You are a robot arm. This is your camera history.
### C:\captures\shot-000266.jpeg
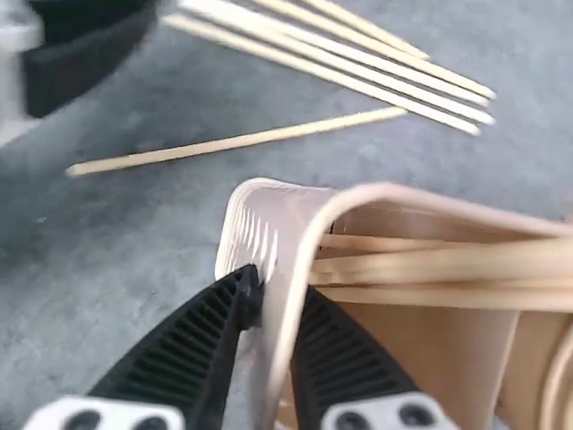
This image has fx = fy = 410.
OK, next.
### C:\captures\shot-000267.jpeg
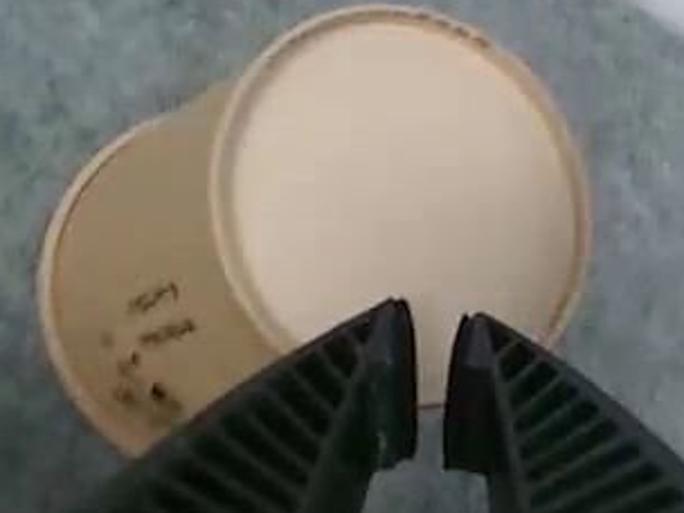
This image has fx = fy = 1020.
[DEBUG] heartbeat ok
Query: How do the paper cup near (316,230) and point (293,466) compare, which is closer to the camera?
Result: Point (293,466).
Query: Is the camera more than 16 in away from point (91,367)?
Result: No.
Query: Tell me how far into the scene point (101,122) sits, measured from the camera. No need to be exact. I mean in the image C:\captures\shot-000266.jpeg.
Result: 9 in.
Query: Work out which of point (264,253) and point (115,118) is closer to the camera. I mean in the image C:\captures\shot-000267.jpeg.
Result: Point (264,253).
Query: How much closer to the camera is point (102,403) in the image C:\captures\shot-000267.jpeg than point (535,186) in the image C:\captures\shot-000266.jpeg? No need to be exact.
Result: 4 in.
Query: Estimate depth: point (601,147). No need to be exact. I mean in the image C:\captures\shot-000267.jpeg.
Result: 10 in.
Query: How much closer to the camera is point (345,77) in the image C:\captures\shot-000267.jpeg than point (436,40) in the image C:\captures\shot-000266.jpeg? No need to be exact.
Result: 4 in.
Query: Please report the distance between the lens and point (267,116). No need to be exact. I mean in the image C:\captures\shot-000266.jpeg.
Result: 10 in.
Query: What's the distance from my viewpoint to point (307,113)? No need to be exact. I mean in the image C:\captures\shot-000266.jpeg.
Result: 10 in.
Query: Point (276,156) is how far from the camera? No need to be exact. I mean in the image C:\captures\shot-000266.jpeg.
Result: 10 in.
